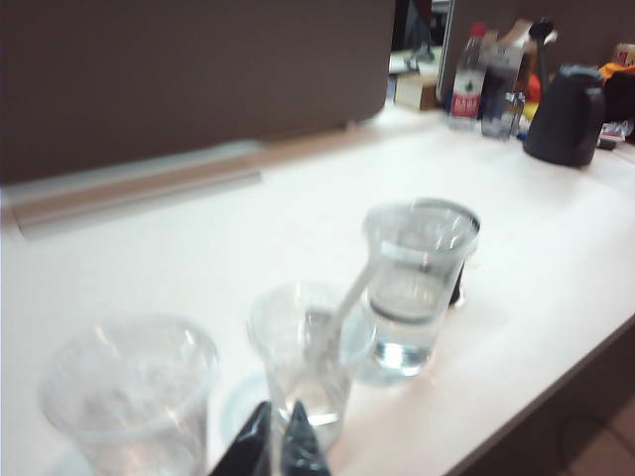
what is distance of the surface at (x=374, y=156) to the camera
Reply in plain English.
I'd say 36.7 inches.
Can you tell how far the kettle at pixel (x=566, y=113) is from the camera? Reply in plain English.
Roughly 34.4 inches from the viewpoint.
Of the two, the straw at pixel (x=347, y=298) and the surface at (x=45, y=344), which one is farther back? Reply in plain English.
The surface at (x=45, y=344), it's more distant.
